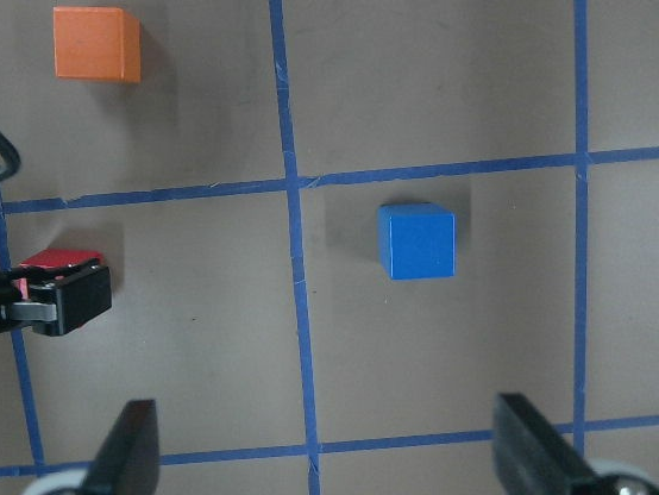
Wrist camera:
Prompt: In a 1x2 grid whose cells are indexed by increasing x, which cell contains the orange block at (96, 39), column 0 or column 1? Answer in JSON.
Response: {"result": "column 0"}

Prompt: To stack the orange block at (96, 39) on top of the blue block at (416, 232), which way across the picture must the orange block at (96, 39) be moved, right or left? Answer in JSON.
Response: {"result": "right"}

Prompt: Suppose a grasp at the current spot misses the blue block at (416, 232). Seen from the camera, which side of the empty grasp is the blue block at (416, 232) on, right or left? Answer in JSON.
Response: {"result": "right"}

